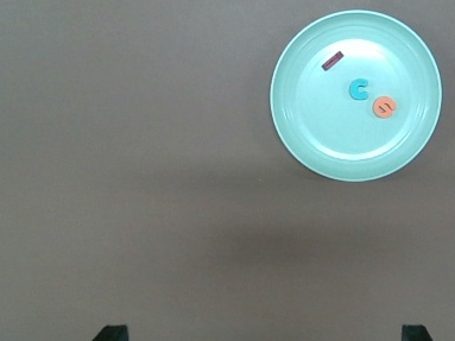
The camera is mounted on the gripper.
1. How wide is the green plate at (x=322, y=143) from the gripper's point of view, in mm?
197 mm
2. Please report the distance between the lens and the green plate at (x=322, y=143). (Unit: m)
0.559 m
